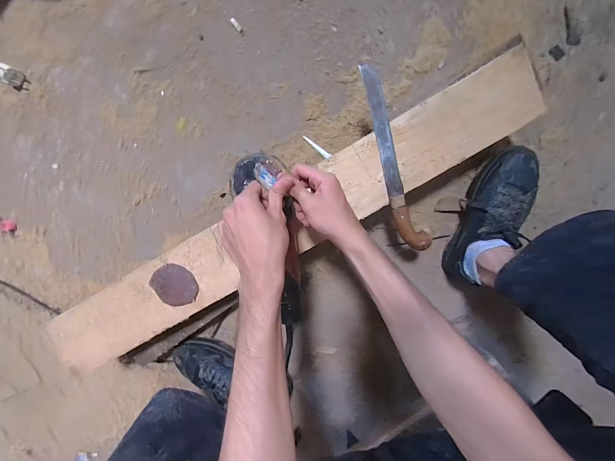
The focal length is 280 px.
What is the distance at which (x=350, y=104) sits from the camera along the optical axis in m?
0.581

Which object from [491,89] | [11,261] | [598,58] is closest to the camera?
[491,89]

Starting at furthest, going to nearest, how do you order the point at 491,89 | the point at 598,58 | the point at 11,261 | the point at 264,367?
the point at 11,261 → the point at 598,58 → the point at 491,89 → the point at 264,367

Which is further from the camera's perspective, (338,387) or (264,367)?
(338,387)

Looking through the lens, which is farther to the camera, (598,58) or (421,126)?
(598,58)

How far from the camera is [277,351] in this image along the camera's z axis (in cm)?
27.9

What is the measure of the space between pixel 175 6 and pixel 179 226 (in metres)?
0.455

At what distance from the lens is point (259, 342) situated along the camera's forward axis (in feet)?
0.881

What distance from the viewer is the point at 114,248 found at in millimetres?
630

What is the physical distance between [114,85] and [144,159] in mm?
159

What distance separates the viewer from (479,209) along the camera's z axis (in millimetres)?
516

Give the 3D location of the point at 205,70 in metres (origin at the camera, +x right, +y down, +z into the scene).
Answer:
(-0.211, -0.332, 0.577)

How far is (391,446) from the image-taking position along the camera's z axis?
16.07 inches

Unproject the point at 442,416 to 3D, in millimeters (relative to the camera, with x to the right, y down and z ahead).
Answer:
(136, 188, 282)

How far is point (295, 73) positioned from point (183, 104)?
24.7 cm

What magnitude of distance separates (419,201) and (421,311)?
37.1 cm

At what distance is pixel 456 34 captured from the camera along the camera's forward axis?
559mm

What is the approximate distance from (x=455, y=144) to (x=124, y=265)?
0.729m

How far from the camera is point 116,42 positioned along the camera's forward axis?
0.575m

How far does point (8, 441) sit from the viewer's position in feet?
2.349

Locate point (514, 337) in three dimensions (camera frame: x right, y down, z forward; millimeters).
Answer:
(471, 243, 633)

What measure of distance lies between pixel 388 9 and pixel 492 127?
12.53 inches
